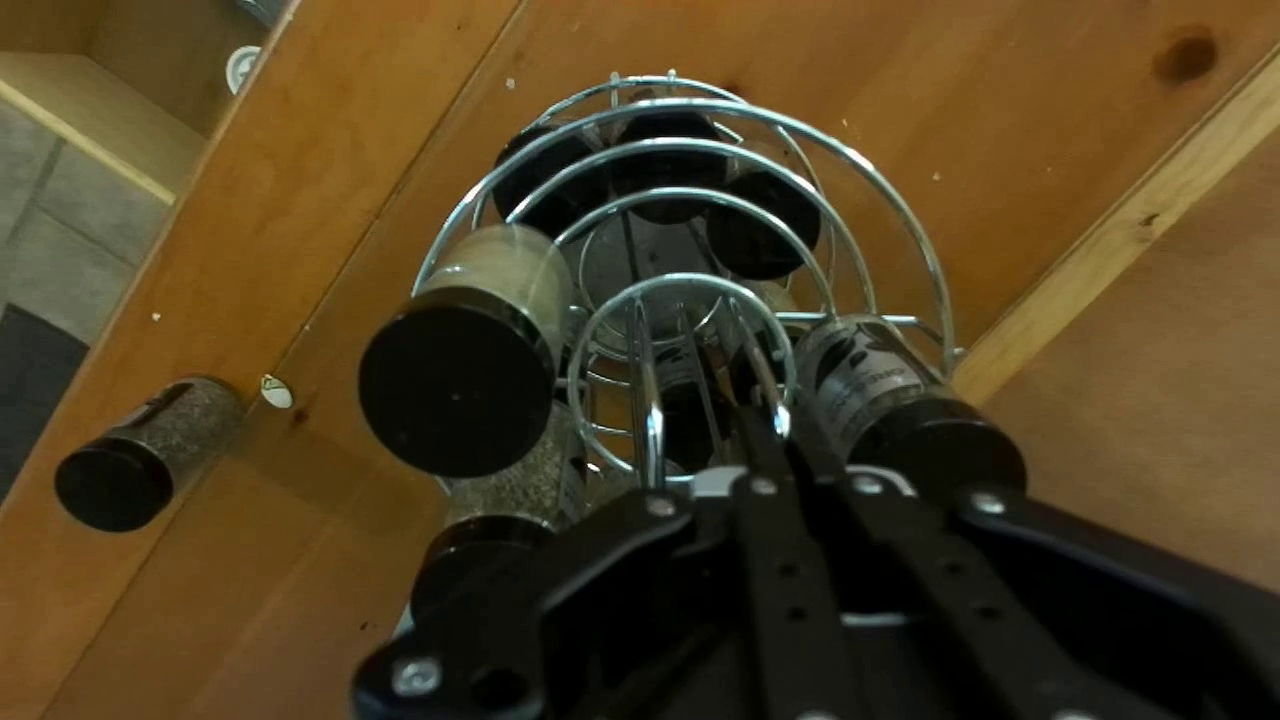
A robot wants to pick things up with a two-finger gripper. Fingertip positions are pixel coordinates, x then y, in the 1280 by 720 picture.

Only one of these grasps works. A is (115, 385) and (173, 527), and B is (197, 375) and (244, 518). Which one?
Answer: A

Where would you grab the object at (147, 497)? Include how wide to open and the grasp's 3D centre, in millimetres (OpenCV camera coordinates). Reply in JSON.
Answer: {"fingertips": [[83, 412], [199, 505]], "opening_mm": 65, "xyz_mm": [-237, 45, 347]}

